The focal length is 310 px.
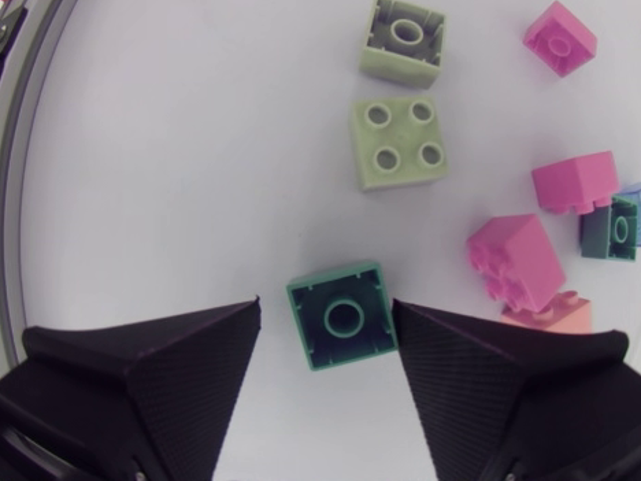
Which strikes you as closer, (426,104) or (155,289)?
(426,104)

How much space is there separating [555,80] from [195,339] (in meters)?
0.20

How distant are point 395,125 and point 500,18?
0.11 m

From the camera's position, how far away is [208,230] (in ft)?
0.40

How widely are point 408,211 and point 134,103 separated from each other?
0.451 ft

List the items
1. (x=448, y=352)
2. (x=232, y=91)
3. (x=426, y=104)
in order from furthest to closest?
(x=232, y=91)
(x=426, y=104)
(x=448, y=352)

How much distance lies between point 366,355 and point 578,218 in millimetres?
129

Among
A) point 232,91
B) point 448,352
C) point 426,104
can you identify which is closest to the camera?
point 448,352

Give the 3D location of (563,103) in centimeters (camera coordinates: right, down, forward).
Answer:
(13.2, -7.3, 11.9)

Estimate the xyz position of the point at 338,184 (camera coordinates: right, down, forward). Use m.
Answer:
(0.007, -0.022, 0.122)

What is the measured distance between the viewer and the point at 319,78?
0.395 feet

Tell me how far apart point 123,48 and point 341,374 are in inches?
7.80

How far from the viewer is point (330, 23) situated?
0.12 metres

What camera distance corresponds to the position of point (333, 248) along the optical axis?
12.2cm

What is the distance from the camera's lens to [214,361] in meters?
0.08

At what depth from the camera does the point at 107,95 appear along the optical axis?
0.12 m

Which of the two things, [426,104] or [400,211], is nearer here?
[426,104]

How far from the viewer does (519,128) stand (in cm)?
12.0

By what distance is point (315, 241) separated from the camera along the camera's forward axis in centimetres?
12.2

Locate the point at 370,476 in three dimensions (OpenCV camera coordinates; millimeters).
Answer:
(24, 122, 126)

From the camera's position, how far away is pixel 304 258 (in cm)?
12.3

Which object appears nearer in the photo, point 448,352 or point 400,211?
point 448,352

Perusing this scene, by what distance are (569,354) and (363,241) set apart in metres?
0.09
